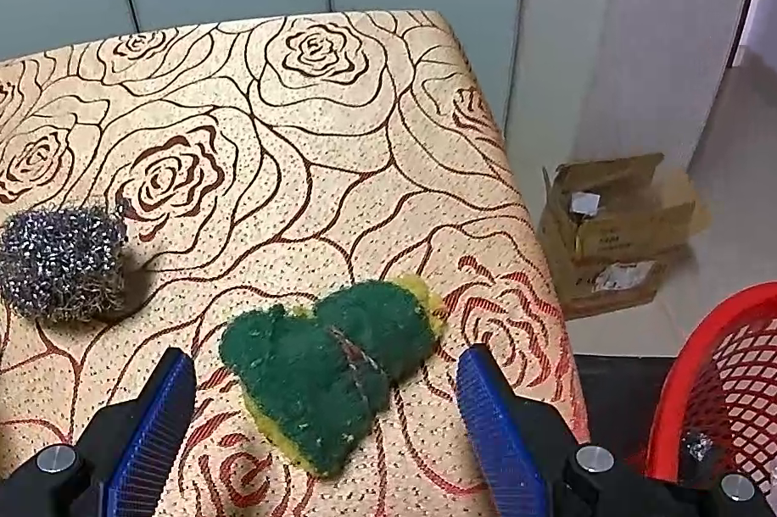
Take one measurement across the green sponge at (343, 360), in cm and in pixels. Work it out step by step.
Real size ≈ 4.4 cm
Opposite edges: (273, 306), (388, 394)
Apparent size = √((388 - 273)² + (394 - 306)²) = 145 px
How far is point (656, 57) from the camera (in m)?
0.71
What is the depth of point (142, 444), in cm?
8.4
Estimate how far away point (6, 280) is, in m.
0.17
